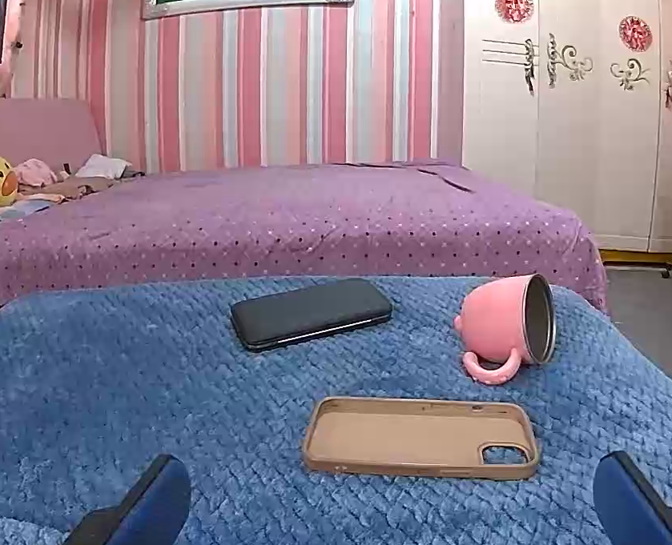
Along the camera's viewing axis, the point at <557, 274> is 44 in out.
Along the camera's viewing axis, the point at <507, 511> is 9 in out.
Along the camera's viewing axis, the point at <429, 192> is 59 in out.
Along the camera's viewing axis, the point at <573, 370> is 15 in out.
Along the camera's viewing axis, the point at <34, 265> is 44 in out.
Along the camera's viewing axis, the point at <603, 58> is 90 in out.
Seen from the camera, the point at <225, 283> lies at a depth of 23 in.
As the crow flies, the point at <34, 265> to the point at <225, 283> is 34 in.
